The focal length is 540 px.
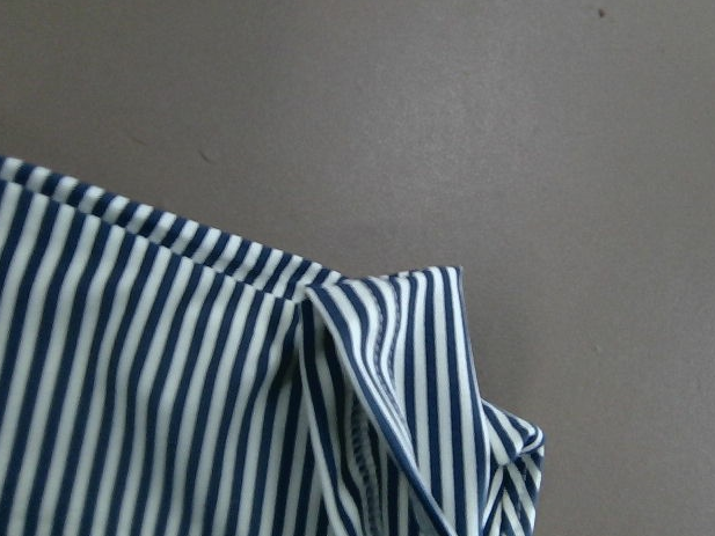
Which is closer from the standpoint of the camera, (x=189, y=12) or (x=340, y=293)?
(x=340, y=293)

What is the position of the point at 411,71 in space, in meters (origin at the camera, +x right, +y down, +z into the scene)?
(0.019, -0.067, 0.182)

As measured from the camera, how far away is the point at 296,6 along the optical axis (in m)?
0.173

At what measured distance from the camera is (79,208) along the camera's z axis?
5.64 inches

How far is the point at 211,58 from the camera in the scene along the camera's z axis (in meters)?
0.164

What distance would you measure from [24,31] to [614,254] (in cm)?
20.4

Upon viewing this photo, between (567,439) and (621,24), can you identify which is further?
(621,24)

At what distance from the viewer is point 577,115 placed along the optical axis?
199mm

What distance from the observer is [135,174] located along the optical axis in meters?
0.155

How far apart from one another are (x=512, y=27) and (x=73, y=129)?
5.99 inches

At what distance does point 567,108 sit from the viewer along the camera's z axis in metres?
0.198

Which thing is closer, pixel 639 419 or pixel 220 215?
pixel 220 215

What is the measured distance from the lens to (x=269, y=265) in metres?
0.159

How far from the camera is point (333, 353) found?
0.467ft

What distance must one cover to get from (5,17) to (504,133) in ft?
0.518

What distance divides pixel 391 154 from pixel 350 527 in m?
0.113

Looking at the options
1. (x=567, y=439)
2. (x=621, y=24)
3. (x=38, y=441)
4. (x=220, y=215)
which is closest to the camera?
(x=38, y=441)

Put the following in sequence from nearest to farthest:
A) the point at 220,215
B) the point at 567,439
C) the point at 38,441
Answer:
1. the point at 38,441
2. the point at 220,215
3. the point at 567,439

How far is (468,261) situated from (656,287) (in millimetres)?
78

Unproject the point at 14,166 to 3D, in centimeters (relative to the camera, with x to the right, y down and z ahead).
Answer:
(-9.0, -2.7, 14.1)

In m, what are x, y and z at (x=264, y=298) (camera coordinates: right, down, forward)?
(-0.027, 0.009, 0.155)

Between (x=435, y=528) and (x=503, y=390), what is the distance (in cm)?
5.7

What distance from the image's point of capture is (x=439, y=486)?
14.7 cm
